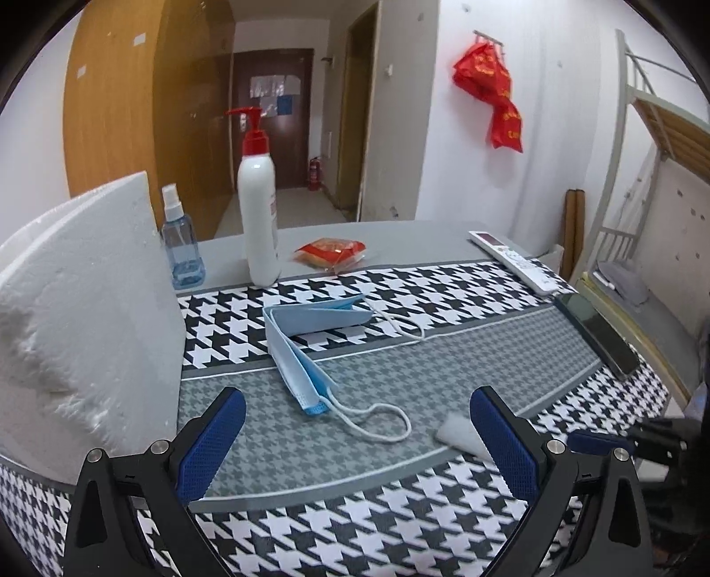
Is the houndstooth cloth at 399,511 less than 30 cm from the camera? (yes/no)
Yes.

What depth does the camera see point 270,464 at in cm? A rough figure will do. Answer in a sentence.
That's 15 cm.

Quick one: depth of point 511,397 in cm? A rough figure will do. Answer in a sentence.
It's about 20 cm away.

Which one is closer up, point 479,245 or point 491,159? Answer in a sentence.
That's point 479,245.

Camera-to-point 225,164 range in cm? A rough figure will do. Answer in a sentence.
It's about 257 cm away.

